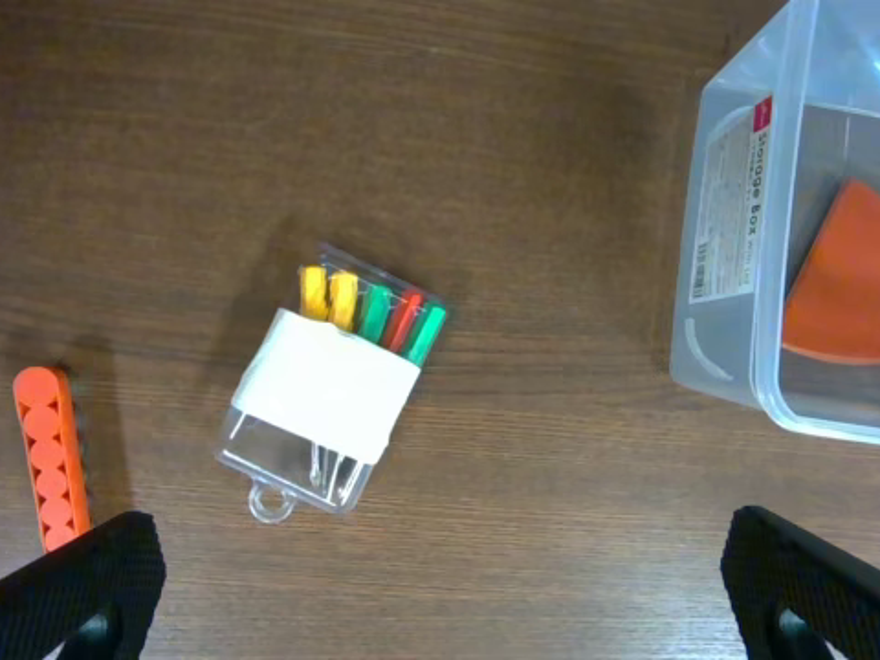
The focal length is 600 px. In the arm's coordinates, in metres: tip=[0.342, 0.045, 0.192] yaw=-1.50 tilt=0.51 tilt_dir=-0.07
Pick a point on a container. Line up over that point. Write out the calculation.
Container: pixel (875, 90)
Where the gripper would land: (413, 420)
Offset right in the image ≈ 0.232 m
Offset up in the image ≈ 0.170 m
Image right, in the arm's axes = (cos(yaw), sin(yaw)) = (cos(-1.50), sin(-1.50)) = (0.071, -0.997)
Image up, in the arm's axes = (-sin(yaw), cos(yaw)) = (0.997, 0.071)
Move = offset right × image right + offset up × image up = 0.232 × (0.071, -0.997) + 0.170 × (0.997, 0.071) = (0.186, -0.219) m
Goal = tip + move = (0.342, 0.045) + (0.186, -0.219) = (0.528, -0.174) m
Length of the move = √(0.186² + (-0.219)²) = 0.287 m
Lined up before moving (within 0.02 m)? 0.287 ≥ 0.02, so no
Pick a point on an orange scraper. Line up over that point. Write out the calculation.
Orange scraper: pixel (875, 312)
Where the gripper would land: (413, 420)
Offset right in the image ≈ 0.242 m
Offset up in the image ≈ 0.058 m
Image right, in the arm's axes = (cos(yaw), sin(yaw)) = (cos(-1.50), sin(-1.50)) = (0.071, -0.997)
Image up, in the arm's axes = (-sin(yaw), cos(yaw)) = (0.997, 0.071)
Move = offset right × image right + offset up × image up = 0.242 × (0.071, -0.997) + 0.058 × (0.997, 0.071) = (0.075, -0.237) m
Goal = tip + move = (0.342, 0.045) + (0.075, -0.237) = (0.417, -0.192) m
Length of the move = √(0.075² + (-0.237)²) = 0.249 m
Lined up before moving (within 0.02 m)? 0.249 ≥ 0.02, so no
